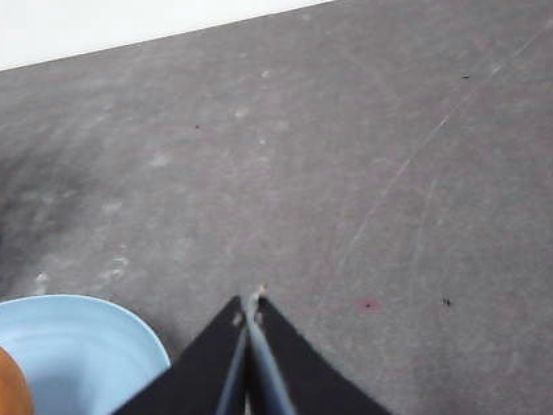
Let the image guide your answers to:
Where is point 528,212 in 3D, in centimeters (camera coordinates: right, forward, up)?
(13.4, 32.7, -0.2)

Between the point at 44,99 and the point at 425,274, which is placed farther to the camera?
the point at 44,99

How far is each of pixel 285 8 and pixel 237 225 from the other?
43.6cm

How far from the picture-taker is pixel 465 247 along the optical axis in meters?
0.32

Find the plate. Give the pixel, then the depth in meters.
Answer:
[74,342], 0.311 meters

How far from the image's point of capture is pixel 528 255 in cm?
30.1

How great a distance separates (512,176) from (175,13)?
517 mm

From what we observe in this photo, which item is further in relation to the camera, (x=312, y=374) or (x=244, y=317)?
(x=244, y=317)

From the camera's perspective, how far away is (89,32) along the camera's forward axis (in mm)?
757

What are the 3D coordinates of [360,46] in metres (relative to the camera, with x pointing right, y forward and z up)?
(0.081, 0.577, 0.155)

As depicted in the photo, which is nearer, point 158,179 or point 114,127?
point 158,179

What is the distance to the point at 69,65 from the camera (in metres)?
0.74

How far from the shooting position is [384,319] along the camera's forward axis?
0.29 meters

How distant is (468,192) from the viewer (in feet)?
1.16

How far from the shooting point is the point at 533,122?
399 mm

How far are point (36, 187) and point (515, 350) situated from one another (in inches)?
15.04

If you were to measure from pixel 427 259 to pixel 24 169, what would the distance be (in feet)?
1.20

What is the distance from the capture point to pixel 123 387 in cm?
28.2
